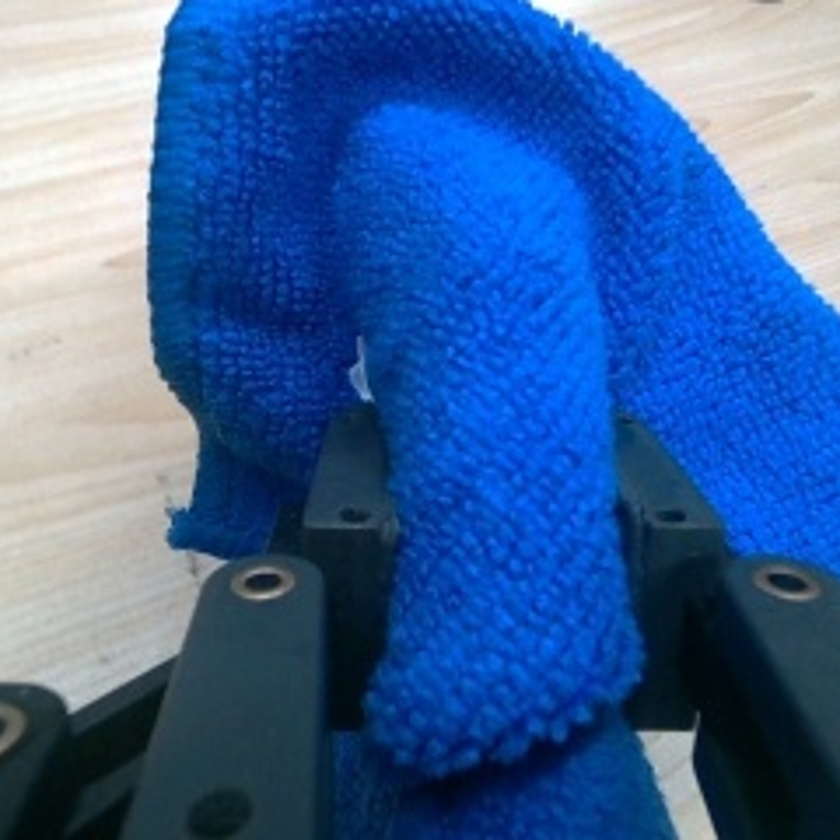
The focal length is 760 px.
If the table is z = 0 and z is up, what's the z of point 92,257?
approximately 0.0 cm
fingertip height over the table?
approximately 7.3 cm
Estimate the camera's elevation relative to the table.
approximately 16.6 cm
